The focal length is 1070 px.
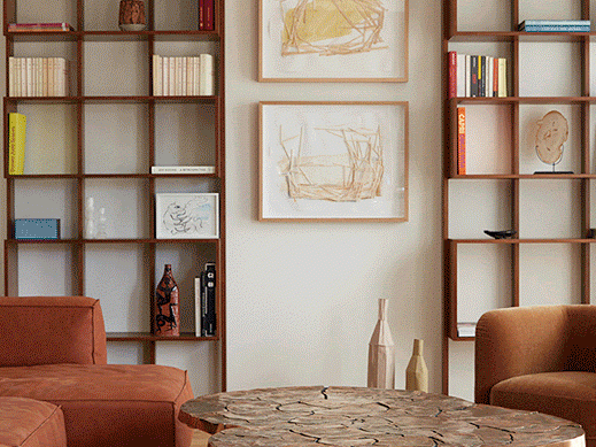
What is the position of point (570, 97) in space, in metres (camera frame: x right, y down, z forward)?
(1.35, -0.63, 5.36)

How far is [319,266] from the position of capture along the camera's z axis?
557 cm

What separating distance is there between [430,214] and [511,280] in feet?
1.77

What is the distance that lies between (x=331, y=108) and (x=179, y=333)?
1386 mm

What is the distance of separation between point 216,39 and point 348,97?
2.43ft

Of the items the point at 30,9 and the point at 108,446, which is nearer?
the point at 108,446

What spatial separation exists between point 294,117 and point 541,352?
1.88 m

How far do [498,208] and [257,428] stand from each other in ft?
9.45

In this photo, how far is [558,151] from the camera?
5508 mm

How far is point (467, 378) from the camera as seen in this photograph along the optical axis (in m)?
5.59

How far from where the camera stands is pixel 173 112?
5556mm

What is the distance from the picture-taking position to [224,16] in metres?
5.49

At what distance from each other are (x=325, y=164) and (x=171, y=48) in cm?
100

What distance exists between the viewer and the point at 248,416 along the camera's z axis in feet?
10.7

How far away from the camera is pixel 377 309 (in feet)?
18.2

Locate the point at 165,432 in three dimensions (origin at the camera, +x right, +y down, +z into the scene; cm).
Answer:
(-47, 74, 382)

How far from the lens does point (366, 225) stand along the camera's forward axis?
219 inches

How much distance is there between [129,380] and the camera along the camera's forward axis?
3987 mm

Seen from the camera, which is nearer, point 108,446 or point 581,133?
point 108,446

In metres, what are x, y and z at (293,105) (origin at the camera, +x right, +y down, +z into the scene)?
(-0.02, -0.61, 5.51)
